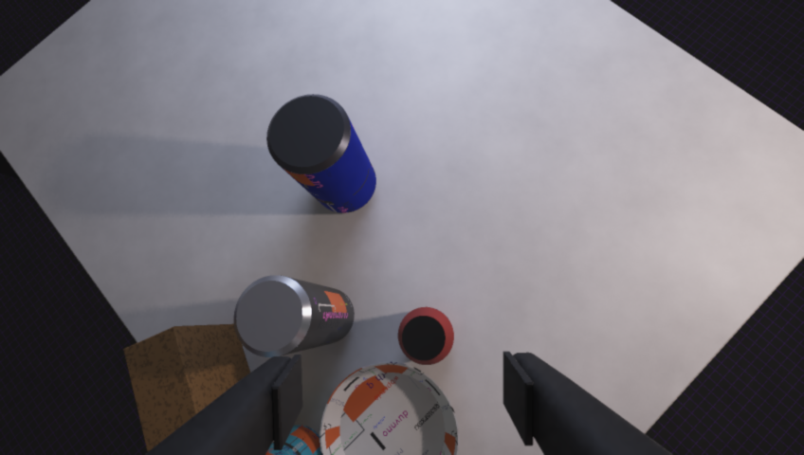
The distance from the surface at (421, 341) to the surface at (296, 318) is 3.4 inches.
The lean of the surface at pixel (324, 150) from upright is 90 deg.
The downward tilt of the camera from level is 76 deg.
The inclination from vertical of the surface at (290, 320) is 90 deg.
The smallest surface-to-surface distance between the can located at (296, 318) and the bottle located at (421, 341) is 2.0 inches.
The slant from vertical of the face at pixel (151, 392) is 90 deg.
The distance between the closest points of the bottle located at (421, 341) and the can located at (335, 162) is 4.7 inches.
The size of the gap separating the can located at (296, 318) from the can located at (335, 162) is 3.0 inches.
